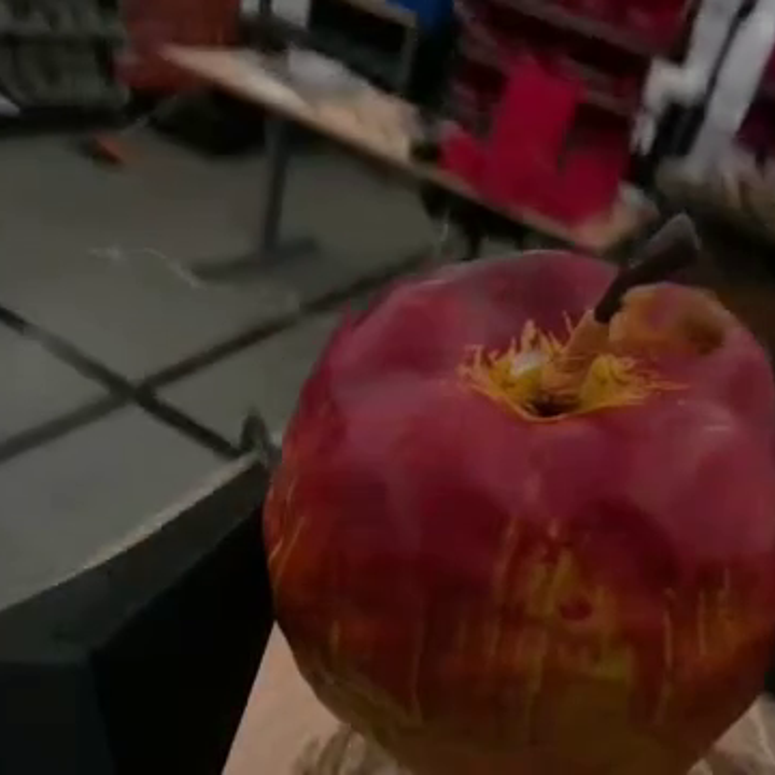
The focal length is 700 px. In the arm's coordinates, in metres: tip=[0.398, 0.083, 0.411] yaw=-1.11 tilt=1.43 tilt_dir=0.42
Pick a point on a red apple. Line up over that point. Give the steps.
Red apple: pixel (530, 506)
Where the gripper would land: (524, 515)
Offset right in the image ≈ -0.008 m
Offset up in the image ≈ -0.023 m
Image right, in the arm's axes = (cos(yaw), sin(yaw)) = (cos(-1.11), sin(-1.11)) = (0.445, -0.896)
Image up, in the arm's axes = (-sin(yaw), cos(yaw)) = (0.896, 0.445)
Move = offset right · image right + offset up · image up = -0.008 · (0.445, -0.896) + (-0.023) · (0.896, 0.445) = (-0.024, -0.003) m
New position = tip + move = (0.398, 0.083) + (-0.024, -0.003) = (0.374, 0.080) m
Distance to move = √((-0.024)² + (-0.003)²) = 0.024 m
Lined up to begin with (within 0.02 m)? 0.024 ≥ 0.02, so no
